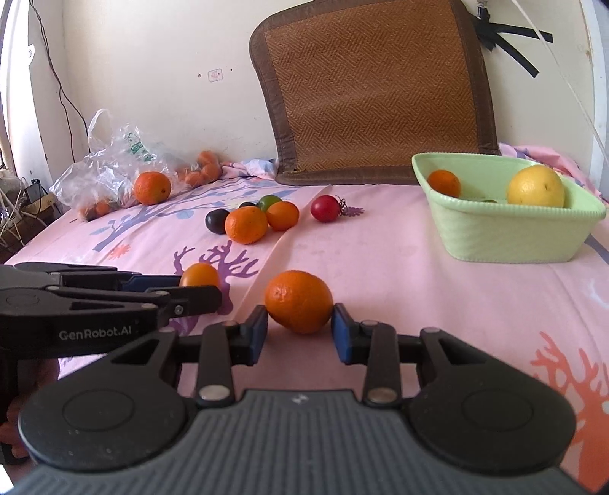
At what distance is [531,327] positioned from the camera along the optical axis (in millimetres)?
121

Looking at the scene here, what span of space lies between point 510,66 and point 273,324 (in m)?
0.52

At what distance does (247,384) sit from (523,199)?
0.26 m

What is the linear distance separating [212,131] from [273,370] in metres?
0.53

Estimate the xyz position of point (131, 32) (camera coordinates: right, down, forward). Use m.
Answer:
(-0.401, -0.511, 0.453)

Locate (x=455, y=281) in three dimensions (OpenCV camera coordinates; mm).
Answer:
(109, 26, 173)

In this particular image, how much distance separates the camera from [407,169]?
38.3 cm

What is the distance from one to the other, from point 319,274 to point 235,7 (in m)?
0.52

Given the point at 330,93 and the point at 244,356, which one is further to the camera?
the point at 330,93

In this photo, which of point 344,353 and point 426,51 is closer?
point 344,353

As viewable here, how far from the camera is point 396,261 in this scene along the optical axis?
20.6 centimetres

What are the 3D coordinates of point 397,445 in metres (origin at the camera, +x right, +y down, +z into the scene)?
(0.018, 0.036, 0.039)

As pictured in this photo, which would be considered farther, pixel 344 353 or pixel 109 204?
pixel 109 204

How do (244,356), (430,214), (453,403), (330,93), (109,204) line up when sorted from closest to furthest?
(453,403)
(244,356)
(430,214)
(330,93)
(109,204)

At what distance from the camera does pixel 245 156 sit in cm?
55.3

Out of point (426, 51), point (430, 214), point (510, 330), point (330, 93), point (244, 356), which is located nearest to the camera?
point (244, 356)

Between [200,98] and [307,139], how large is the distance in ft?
0.81

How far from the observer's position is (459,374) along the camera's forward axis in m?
0.06

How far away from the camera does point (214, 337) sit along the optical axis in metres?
0.09

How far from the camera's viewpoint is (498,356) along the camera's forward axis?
115 millimetres

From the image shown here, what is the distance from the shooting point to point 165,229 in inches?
13.33

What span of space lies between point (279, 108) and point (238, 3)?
0.24 meters

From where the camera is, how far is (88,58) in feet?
1.68
